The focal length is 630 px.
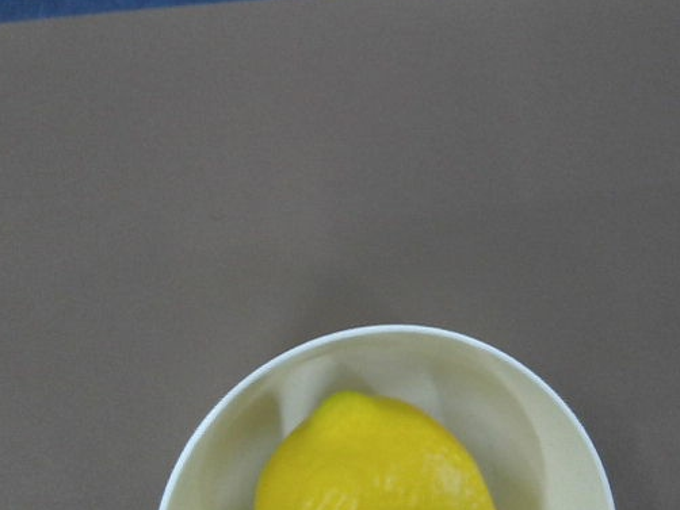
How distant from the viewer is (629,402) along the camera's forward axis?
0.223m

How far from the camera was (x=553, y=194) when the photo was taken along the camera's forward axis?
223 millimetres

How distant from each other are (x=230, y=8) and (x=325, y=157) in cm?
6.0

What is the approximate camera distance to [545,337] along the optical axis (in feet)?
0.727

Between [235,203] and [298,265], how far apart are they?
30mm

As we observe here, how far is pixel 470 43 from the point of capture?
222 mm

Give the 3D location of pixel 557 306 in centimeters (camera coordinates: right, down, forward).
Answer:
(7.7, 1.8, 22.2)

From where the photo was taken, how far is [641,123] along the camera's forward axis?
0.226m

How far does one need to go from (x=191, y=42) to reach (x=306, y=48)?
0.039m

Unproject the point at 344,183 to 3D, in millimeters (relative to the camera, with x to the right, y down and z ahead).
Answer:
(2, -25, 218)

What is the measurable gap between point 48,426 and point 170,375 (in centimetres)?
4.2

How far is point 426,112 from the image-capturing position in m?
0.221

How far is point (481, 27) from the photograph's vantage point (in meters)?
0.222

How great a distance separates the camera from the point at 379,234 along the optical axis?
0.718 feet

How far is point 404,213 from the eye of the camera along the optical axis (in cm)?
21.9

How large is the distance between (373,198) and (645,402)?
0.400 feet

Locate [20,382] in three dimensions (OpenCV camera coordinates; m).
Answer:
(-0.104, 0.042, 0.208)
